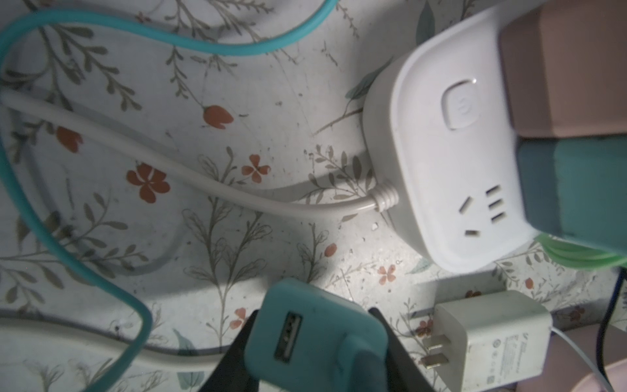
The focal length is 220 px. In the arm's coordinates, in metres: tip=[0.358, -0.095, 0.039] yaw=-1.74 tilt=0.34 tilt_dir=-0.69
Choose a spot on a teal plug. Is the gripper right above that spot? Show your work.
Teal plug: pixel (316, 346)
Where the gripper would land: (302, 286)
Gap right in the image ≈ -0.004 m
Gap up in the image ≈ 0.015 m, after correcting for the viewing angle (in raw pixels, the point is below the landing spot)
Image right, in the arm's axes = (cos(yaw), sin(yaw)) = (cos(-1.74), sin(-1.74)) = (-0.168, -0.986)
Image up, in the arm's axes = (-sin(yaw), cos(yaw)) = (0.986, -0.168)
Move = gap right × image right + gap up × image up = -0.004 × (-0.168, -0.986) + 0.015 × (0.986, -0.168) = (0.015, 0.001) m
Target = tip + move = (0.358, -0.095) + (0.015, 0.001) = (0.373, -0.094) m
Distance to move = √(0.015² + 0.001²) = 0.015 m
Lined up (within 0.02 m)? 0.015 < 0.02, so yes
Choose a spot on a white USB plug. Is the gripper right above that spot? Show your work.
White USB plug: pixel (488, 343)
Where the gripper would land: (302, 286)
Gap right in the image ≈ 0.099 m
Gap up in the image ≈ -0.030 m
Image right, in the arm's axes = (cos(yaw), sin(yaw)) = (cos(-1.74), sin(-1.74)) = (-0.168, -0.986)
Image up, in the arm's axes = (-sin(yaw), cos(yaw)) = (0.986, -0.168)
Move = gap right × image right + gap up × image up = 0.099 × (-0.168, -0.986) + (-0.030) × (0.986, -0.168) = (-0.046, -0.093) m
Target = tip + move = (0.358, -0.095) + (-0.046, -0.093) = (0.312, -0.188) m
Distance to move = √((-0.046)² + (-0.093)²) = 0.104 m
Lined up (within 0.02 m)? 0.104 ≥ 0.02, so no
